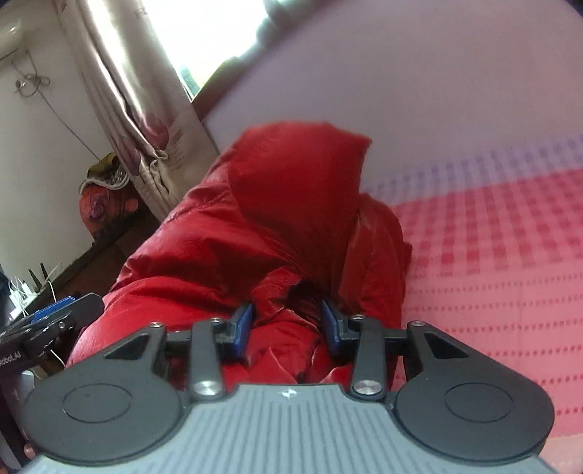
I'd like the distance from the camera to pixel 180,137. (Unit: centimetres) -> 73.5
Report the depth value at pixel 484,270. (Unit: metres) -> 0.182
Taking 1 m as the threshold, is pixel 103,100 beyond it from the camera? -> No.
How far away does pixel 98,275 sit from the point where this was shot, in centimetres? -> 79.0
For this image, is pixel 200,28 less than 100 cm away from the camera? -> Yes.
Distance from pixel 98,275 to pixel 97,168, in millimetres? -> 451
